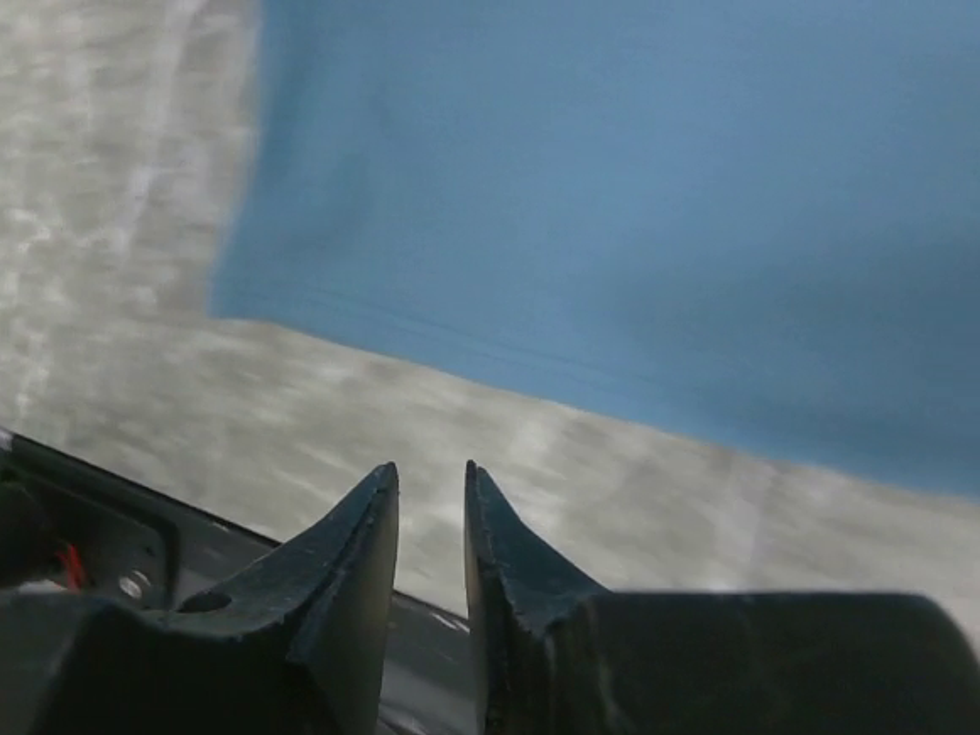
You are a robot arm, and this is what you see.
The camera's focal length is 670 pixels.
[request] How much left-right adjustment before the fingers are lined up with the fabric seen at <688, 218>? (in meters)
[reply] Maybe 0.078 m to the right.
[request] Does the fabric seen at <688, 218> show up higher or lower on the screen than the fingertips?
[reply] In the image, the fabric seen at <688, 218> appears higher than the fingertips.
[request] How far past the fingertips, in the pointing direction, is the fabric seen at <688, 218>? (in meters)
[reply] The fabric seen at <688, 218> is 0.096 m ahead.
